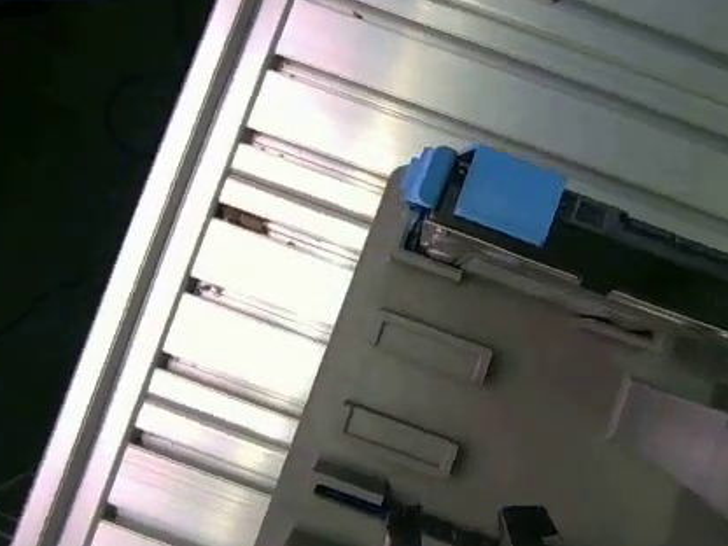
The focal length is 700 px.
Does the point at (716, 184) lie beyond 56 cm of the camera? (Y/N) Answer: N
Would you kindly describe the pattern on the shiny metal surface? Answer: It has long, parallel grooves running across it.
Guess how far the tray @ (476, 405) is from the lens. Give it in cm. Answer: about 33.0 cm
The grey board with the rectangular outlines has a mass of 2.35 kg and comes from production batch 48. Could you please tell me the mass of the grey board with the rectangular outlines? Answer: 2.35 kg
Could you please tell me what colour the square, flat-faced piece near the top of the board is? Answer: Bright blue
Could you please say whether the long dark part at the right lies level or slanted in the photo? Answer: It is slanted, sloping down towards the right.
